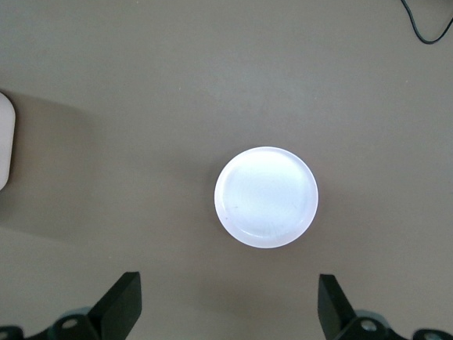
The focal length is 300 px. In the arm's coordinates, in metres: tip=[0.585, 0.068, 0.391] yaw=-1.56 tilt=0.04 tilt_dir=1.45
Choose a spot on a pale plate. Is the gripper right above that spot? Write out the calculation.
Pale plate: at (267, 197)
Where the gripper would land: (252, 180)
Offset right in the image: about 0.027 m
Offset up in the image: about -0.031 m
Image right, in the arm's axes = (cos(yaw), sin(yaw)) = (cos(-1.56), sin(-1.56)) = (0.011, -1.000)
Image up, in the arm's axes = (-sin(yaw), cos(yaw)) = (1.000, 0.011)
Move = offset right * image right + offset up * image up = 0.027 * (0.011, -1.000) + (-0.031) * (1.000, 0.011) = (-0.031, -0.027) m
Target = tip + move = (0.585, 0.068) + (-0.031, -0.027) = (0.554, 0.041) m
Distance to move = sqrt((-0.031)^2 + (-0.027)^2) = 0.041 m
Lined up (within 0.02 m)? 0.041 >= 0.02, so no
